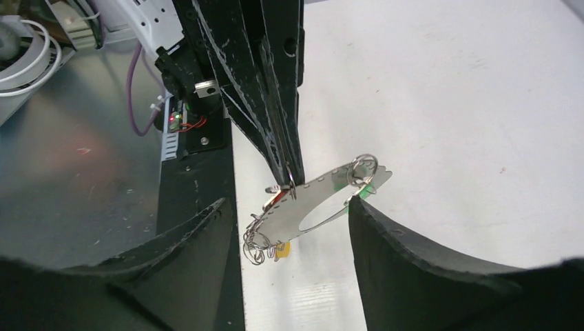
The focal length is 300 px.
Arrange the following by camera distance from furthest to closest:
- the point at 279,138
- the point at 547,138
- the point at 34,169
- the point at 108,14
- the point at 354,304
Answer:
the point at 108,14
the point at 34,169
the point at 547,138
the point at 354,304
the point at 279,138

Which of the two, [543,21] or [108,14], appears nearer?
[543,21]

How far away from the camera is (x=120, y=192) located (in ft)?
1.613

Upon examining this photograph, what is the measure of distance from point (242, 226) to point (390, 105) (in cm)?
32.4

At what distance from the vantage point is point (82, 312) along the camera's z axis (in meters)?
0.048

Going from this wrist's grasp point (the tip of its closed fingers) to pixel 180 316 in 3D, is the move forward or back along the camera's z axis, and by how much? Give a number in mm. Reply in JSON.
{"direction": "back", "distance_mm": 69}

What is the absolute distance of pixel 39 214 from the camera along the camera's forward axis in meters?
0.486

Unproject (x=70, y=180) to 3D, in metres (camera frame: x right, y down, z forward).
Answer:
(-0.386, 0.021, 0.512)

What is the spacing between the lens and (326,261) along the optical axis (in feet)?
1.329

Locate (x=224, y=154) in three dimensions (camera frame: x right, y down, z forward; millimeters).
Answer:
(-116, -22, 504)

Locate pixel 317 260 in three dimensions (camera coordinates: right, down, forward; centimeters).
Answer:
(3.5, 12.6, 40.7)

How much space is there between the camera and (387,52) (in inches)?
22.86

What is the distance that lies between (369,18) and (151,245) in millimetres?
678

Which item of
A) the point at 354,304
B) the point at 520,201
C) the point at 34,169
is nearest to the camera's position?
the point at 354,304

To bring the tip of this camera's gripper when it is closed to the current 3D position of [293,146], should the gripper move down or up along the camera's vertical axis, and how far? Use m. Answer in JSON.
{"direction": "up", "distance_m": 0.031}

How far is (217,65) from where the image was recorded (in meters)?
0.168

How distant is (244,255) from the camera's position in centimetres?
42.0

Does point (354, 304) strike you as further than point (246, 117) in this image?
Yes

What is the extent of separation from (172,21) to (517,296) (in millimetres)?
475

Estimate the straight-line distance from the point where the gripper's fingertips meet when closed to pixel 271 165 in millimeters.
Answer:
46

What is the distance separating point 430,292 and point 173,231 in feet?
0.250

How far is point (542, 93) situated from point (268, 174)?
481mm

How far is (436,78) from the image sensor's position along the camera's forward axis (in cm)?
53.7

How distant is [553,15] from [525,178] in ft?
1.284

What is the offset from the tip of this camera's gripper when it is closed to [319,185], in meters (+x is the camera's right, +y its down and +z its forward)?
(0.018, -0.007, 0.038)

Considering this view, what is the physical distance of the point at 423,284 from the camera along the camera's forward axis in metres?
0.065

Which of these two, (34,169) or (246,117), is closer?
(246,117)
